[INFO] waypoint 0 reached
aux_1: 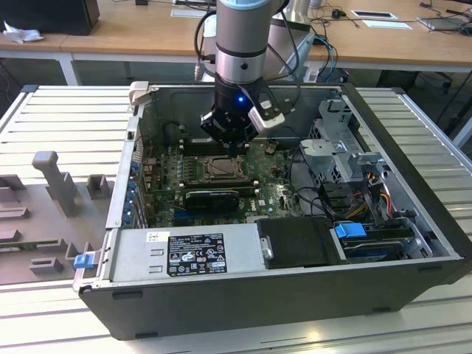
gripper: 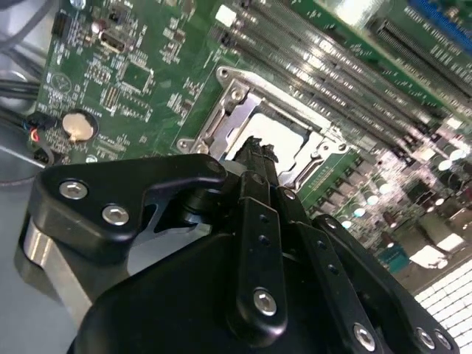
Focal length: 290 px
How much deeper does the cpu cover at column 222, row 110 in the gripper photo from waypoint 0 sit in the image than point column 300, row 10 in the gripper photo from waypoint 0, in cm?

Around 3.6 centimetres.

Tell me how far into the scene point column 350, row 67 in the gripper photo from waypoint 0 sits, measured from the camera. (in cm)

Around 17.0 centimetres.

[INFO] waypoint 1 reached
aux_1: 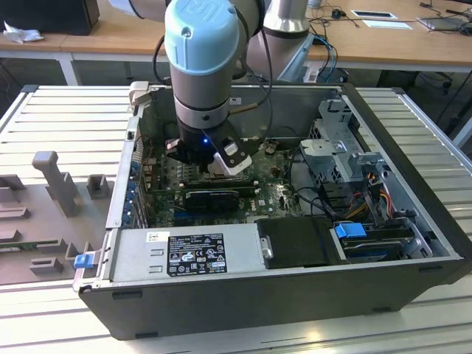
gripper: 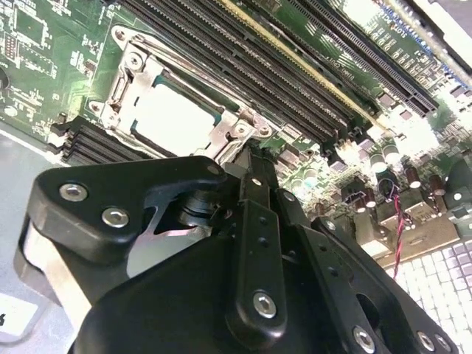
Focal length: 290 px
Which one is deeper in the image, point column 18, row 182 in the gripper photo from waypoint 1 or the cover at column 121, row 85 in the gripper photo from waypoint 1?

Point column 18, row 182 in the gripper photo from waypoint 1.

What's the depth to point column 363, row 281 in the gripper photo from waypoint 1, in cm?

Around 9.5 centimetres.

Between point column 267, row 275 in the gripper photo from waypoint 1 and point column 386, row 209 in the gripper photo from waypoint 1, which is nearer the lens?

Point column 267, row 275 in the gripper photo from waypoint 1.

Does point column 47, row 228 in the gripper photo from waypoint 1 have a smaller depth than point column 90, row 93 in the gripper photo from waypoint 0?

Yes.

